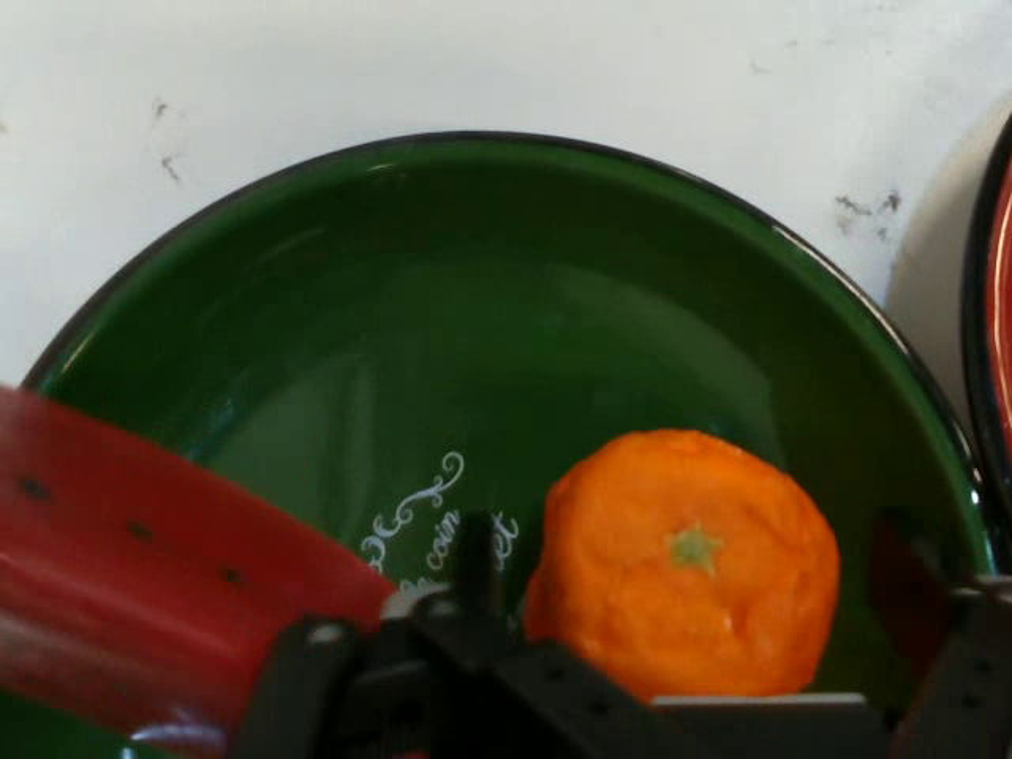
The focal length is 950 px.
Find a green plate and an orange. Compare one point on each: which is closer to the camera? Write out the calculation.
Green plate: at (399, 331), depth: about 24.4 cm
Orange: at (687, 576), depth: about 17.5 cm
Depths: 17.5 < 24.4
Closer to the camera: orange
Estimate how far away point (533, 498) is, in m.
0.229
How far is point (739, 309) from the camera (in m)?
0.229
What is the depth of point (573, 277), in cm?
24.3
